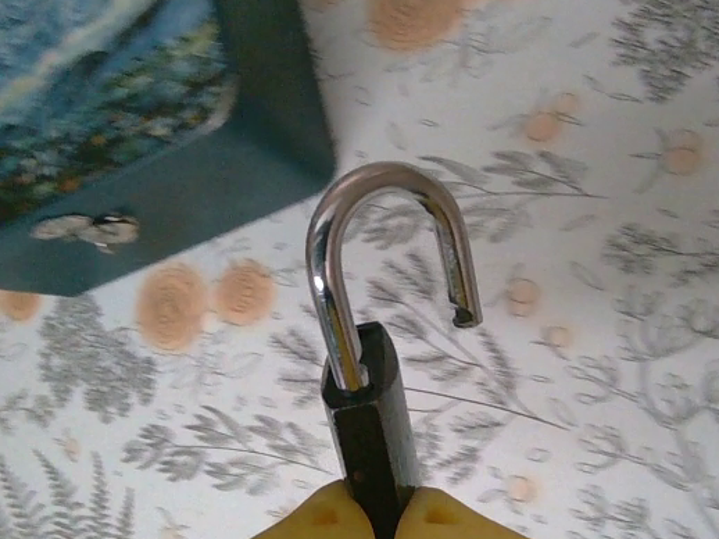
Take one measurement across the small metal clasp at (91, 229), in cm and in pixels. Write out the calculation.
Actual span ≈ 3.7 cm
Edge pixels: (43, 221), (136, 237)
Apparent span = √((136 - 43)² + (237 - 221)²) = 94 px
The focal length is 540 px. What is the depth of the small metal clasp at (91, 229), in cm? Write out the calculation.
Depth = focal length · actual span / apparent span = 540 · 3.7 / 94 = 21.3 cm
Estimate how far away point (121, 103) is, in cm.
17.2
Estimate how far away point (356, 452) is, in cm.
8.5
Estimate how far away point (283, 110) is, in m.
0.183
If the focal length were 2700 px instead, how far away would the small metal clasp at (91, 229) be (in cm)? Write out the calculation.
Depth = focal length · actual span / apparent span = 2700 · 3.7 / 94 = 106.3 cm
